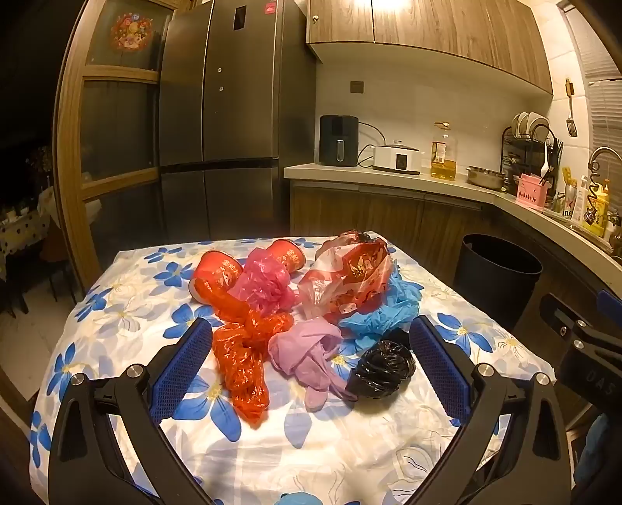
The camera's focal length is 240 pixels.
Q1. Order the orange plastic bag at pixel (241,350) and the pink bag at pixel (264,284) by distance to the camera: which is closest?
[A] the orange plastic bag
[B] the pink bag
A1. A

Q2. please estimate depth for the flowered tablecloth at pixel (128,307)
[A] 145.0 cm
[B] 66.8 cm
[C] 30.7 cm
[D] 14.2 cm
A2. C

Q3. The blue bag at pixel (385,311) or the surface at (407,93): which one is farther away from the camera?
[A] the blue bag at pixel (385,311)
[B] the surface at (407,93)
A3. B

Q4. Estimate the camera's range to the lilac glove at pixel (307,354).
[A] 24.3 cm
[B] 47.2 cm
A4. A

Q5. Who's closer to the camera, the black bag roll at pixel (383,369) or the fridge at pixel (229,117)?
[A] the fridge
[B] the black bag roll
A5. B

